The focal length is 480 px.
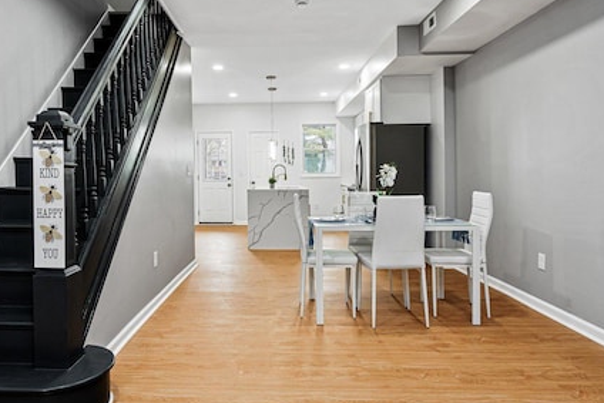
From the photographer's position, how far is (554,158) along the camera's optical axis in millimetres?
3973

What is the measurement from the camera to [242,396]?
8.18 ft

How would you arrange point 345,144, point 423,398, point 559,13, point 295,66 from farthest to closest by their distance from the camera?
point 345,144 > point 295,66 > point 559,13 > point 423,398

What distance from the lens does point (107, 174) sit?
296 centimetres

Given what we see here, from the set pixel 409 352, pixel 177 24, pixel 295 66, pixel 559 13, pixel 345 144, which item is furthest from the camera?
pixel 345 144

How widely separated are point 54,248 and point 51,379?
1.96 ft

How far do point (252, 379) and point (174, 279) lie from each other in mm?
2381

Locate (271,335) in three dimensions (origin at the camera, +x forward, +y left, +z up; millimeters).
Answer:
(3453, 227, -951)

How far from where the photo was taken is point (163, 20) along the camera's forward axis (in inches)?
181

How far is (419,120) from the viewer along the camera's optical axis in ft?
21.2

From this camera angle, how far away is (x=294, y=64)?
7.17 m

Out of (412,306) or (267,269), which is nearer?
(412,306)

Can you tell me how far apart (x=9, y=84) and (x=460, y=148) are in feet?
15.6

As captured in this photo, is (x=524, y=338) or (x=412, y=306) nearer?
(x=524, y=338)

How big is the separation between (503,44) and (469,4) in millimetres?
978

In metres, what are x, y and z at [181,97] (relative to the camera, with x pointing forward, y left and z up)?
(5.14, 1.32, 1.13)

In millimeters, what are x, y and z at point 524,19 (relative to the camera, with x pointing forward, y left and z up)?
(4371, -1915, 1586)

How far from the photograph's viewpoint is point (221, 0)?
14.1 ft

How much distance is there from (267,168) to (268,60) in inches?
178

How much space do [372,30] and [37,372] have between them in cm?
475

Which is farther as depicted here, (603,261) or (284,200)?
(284,200)

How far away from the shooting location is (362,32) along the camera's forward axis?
18.2 ft

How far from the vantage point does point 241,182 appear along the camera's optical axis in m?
11.2
